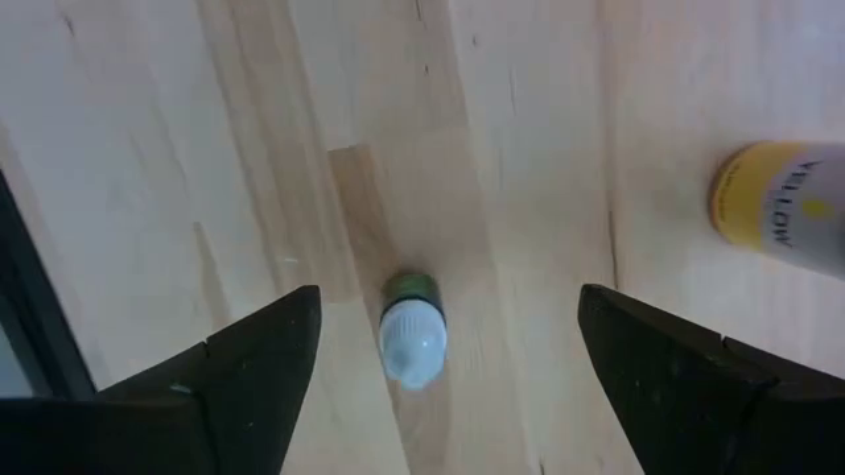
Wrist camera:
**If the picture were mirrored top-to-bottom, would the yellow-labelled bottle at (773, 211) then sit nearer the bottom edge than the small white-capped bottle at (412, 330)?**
yes

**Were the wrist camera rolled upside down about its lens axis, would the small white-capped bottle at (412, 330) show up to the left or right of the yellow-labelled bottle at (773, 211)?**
right

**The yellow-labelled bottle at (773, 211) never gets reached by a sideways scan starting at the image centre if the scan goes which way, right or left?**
left

